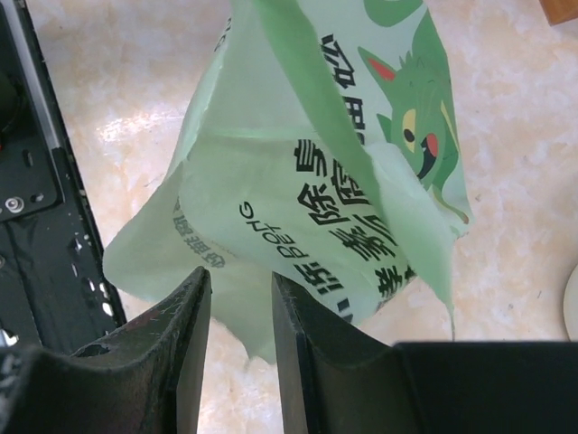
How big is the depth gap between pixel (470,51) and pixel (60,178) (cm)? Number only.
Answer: 7.5
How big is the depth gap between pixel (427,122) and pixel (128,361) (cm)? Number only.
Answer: 19.6
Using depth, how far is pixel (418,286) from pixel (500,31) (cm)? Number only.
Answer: 26.4
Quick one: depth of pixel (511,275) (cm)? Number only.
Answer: 38.0
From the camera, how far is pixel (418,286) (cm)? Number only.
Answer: 36.6
